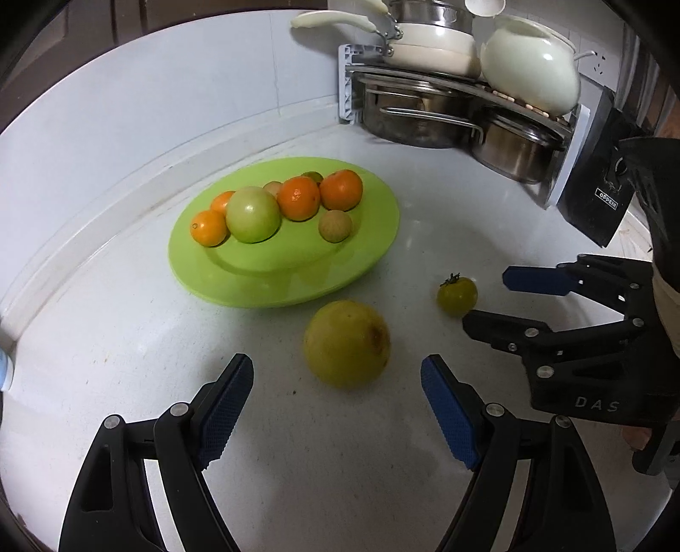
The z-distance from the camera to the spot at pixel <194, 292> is 0.172 m.
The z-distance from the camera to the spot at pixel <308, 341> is 0.132 m.
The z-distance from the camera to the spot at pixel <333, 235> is 0.207 m.
